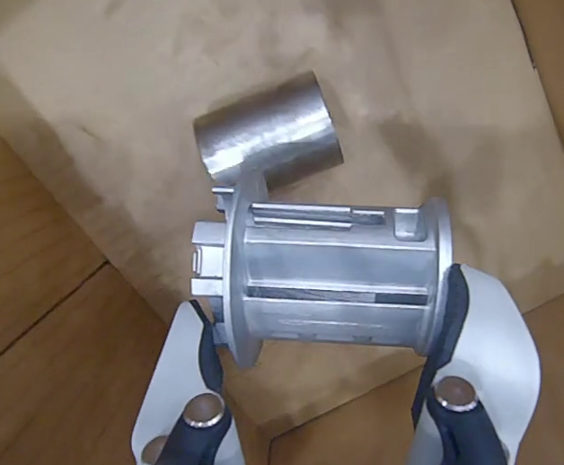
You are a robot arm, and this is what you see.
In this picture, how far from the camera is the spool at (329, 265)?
roughly 11.5 cm
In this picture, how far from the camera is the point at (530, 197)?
roughly 20.9 cm
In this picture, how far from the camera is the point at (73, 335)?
roughly 18.6 cm
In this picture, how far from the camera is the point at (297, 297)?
roughly 11.7 cm
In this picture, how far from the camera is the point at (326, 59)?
roughly 19.4 cm
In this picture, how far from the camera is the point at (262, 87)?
roughly 19.9 cm
